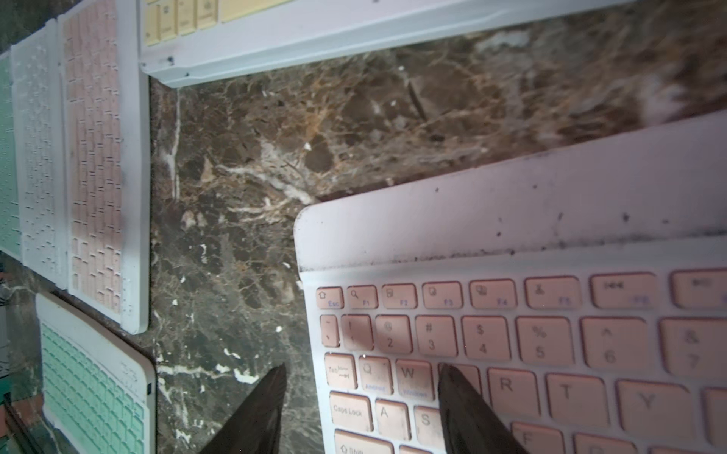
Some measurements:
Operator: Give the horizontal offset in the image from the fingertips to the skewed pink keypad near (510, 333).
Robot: right by 0.050 m
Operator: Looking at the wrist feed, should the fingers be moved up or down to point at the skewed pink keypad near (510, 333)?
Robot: up
